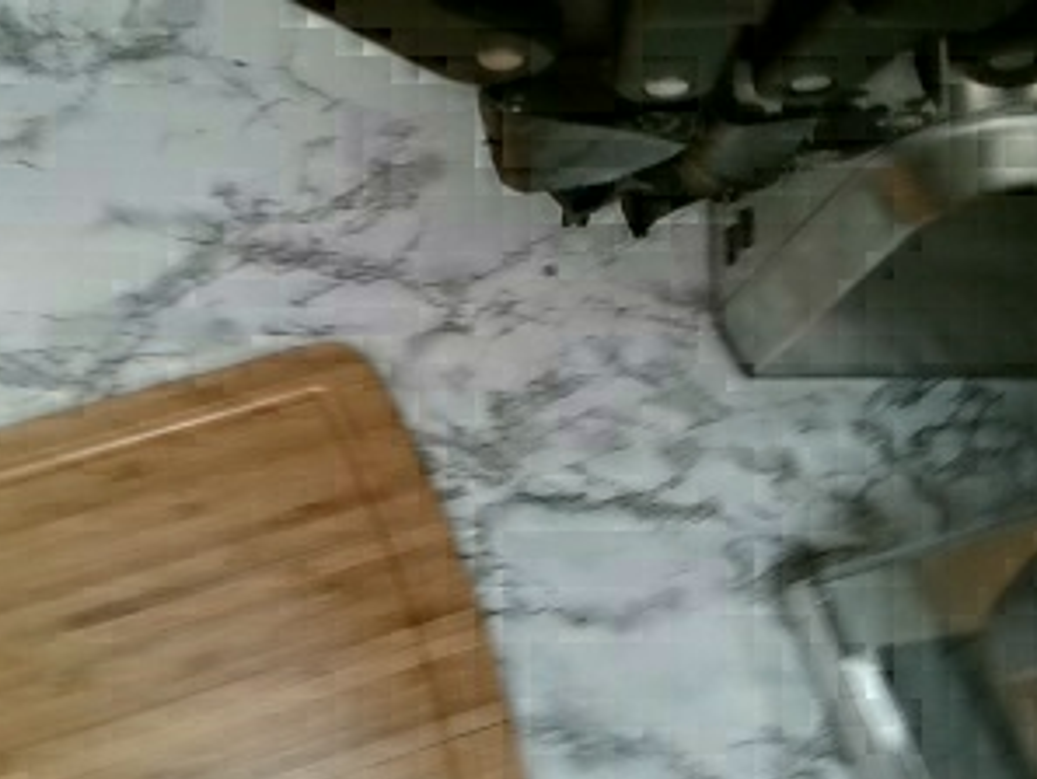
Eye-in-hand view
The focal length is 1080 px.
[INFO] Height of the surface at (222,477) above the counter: 19 mm
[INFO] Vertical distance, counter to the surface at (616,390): 0 mm
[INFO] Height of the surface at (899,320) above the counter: 23 mm
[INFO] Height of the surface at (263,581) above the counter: 18 mm
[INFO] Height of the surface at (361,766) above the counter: 15 mm
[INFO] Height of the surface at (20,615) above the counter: 18 mm
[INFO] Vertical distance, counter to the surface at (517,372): 0 mm
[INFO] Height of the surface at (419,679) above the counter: 16 mm
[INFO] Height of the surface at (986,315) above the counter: 22 mm
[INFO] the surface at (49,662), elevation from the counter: 18 mm
